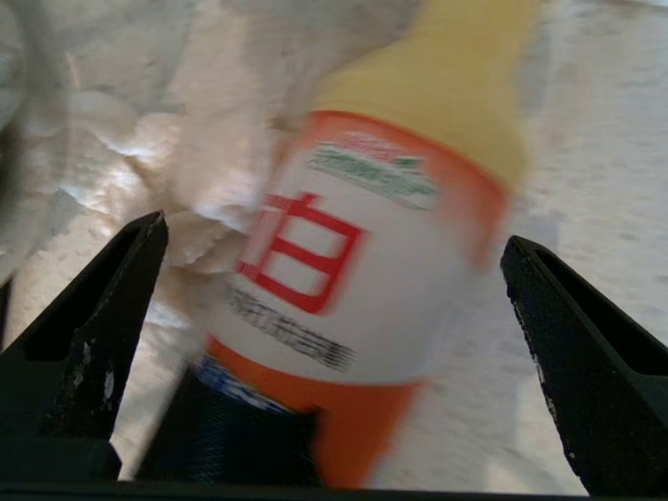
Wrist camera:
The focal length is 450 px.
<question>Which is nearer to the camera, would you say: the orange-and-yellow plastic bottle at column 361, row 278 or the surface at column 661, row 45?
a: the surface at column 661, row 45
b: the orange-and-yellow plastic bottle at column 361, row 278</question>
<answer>b</answer>
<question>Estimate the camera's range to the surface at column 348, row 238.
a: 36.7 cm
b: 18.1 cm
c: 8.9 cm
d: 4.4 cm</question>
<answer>c</answer>
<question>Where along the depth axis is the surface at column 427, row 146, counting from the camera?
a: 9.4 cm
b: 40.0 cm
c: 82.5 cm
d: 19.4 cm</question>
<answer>a</answer>
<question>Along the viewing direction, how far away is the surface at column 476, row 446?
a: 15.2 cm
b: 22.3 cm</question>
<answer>a</answer>
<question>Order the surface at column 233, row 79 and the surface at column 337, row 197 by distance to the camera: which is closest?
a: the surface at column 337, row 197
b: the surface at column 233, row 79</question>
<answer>a</answer>
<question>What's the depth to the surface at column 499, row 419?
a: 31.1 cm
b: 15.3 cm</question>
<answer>b</answer>
